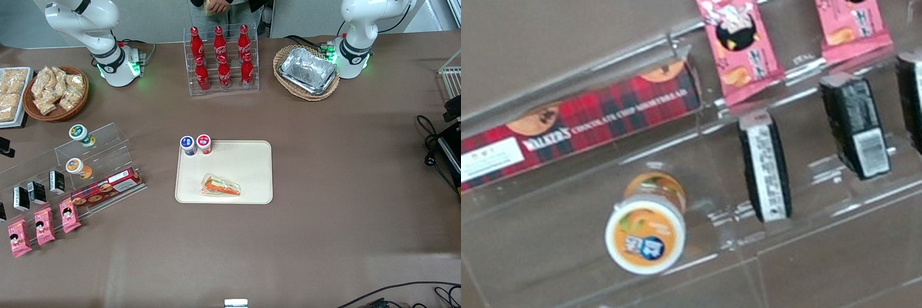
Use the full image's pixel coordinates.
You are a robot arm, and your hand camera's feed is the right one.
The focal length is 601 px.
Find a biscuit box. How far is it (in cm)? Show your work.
Pixel: (554, 134)
Opposite edges: (546, 106), (565, 158)
Apparent size = √((565 − 546)² + (158 − 106)²) = 55 px
Actual size ≈ 4.2 cm
Distance from the camera = focal length × actual size ÷ apparent size = 601 × 4.2 ÷ 55 = 45.9 cm
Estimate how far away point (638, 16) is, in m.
0.559
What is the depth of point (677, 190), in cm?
48.5
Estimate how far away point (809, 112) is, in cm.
56.7
